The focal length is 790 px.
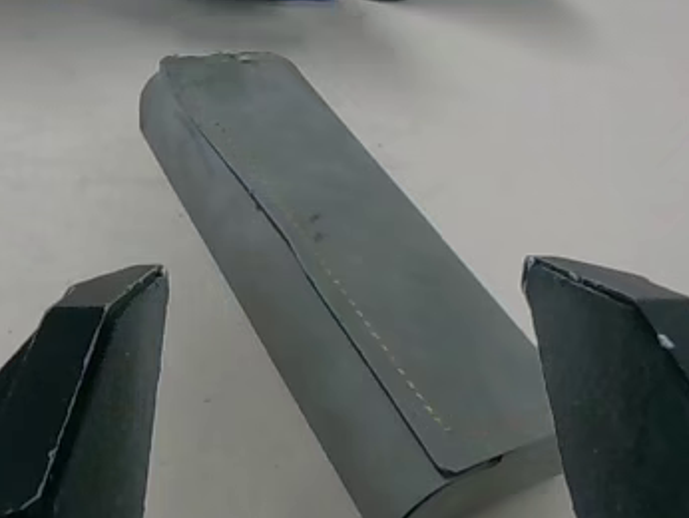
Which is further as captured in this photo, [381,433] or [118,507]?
[381,433]

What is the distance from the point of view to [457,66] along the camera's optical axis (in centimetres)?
34.0

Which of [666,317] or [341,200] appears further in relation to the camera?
[341,200]

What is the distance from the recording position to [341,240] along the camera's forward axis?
0.187m

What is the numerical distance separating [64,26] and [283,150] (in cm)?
11.6

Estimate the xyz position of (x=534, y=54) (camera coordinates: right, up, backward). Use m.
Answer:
(0.089, 0.096, -0.374)

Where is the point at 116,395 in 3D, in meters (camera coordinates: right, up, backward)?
(-0.022, -0.013, -0.076)

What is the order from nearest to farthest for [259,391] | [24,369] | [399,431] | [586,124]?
[24,369] → [399,431] → [259,391] → [586,124]

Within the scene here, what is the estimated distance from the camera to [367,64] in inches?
12.53

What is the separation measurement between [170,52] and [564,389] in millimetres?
219

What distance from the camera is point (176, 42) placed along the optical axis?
0.282m

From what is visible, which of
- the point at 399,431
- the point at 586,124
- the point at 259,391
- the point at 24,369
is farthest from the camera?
the point at 586,124

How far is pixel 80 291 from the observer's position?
0.084 meters

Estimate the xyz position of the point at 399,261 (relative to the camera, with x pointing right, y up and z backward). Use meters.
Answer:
(0.012, 0.000, -0.188)

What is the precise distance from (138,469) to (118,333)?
1.7 centimetres

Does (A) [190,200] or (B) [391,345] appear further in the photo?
(A) [190,200]

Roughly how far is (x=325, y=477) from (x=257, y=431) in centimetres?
1.8

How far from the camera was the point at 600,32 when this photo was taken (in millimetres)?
416

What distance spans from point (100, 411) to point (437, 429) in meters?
0.094

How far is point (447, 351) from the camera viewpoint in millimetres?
171

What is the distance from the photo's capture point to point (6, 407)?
66 millimetres

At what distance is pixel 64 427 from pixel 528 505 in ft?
0.463

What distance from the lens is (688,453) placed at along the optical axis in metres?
0.072
